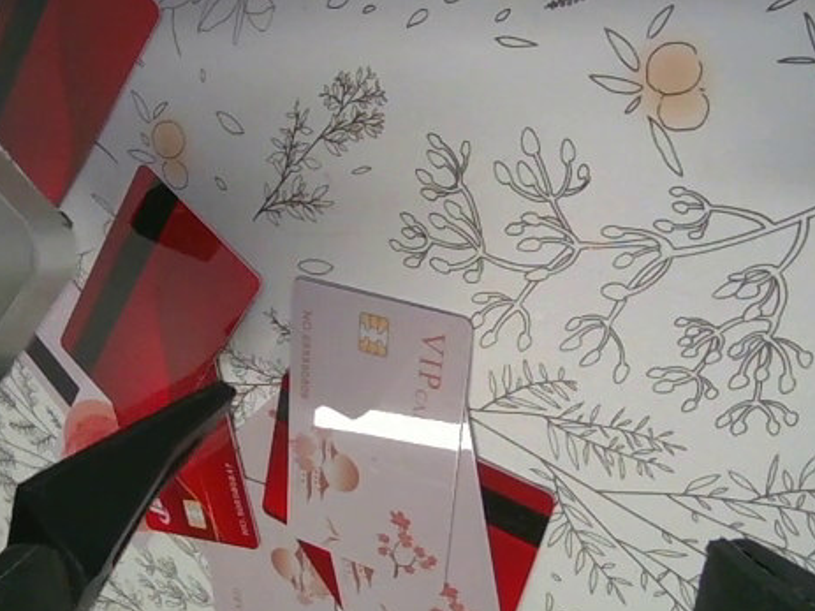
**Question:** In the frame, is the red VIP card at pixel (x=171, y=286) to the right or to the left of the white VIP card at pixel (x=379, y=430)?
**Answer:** left

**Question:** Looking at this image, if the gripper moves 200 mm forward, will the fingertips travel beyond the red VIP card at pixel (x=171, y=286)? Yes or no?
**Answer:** yes

